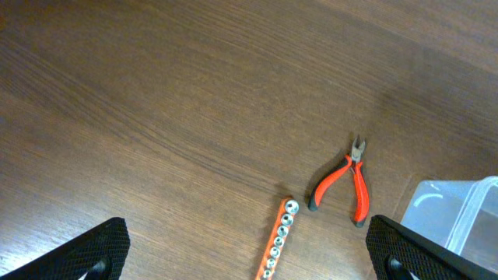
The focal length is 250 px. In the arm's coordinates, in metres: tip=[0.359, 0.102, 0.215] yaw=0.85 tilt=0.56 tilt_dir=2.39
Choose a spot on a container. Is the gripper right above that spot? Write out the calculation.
Container: pixel (452, 209)
Where the gripper would land: (244, 186)
Gap right in the image ≈ 0.212 m
Gap up in the image ≈ -0.017 m
Image right, in the arm's axes = (cos(yaw), sin(yaw)) = (cos(0.85), sin(0.85)) = (0.660, 0.751)
Image up, in the arm's axes = (-sin(yaw), cos(yaw)) = (-0.751, 0.660)
Move = gap right · image right + gap up · image up = 0.212 · (0.660, 0.751) + (-0.017) · (-0.751, 0.660) = (0.153, 0.148) m
New position = tip + move = (0.359, 0.102) + (0.153, 0.148) = (0.512, 0.250) m
Length of the move = √(0.153² + 0.148²) = 0.213 m
Lined up (within 0.02 m)? 0.213 ≥ 0.02, so no
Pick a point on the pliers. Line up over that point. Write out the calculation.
Pliers: pixel (352, 162)
Where the gripper would land: (244, 186)
Gap right in the image ≈ 0.137 m
Gap up in the image ≈ 0.032 m
Image right, in the arm's axes = (cos(yaw), sin(yaw)) = (cos(0.85), sin(0.85)) = (0.660, 0.751)
Image up, in the arm's axes = (-sin(yaw), cos(yaw)) = (-0.751, 0.660)
Move = gap right · image right + gap up · image up = 0.137 · (0.660, 0.751) + 0.032 · (-0.751, 0.660) = (0.066, 0.124) m
New position = tip + move = (0.359, 0.102) + (0.066, 0.124) = (0.425, 0.226) m
Length of the move = √(0.066² + 0.124²) = 0.140 m
Lined up to begin with (within 0.02 m)? 0.140 ≥ 0.02, so no
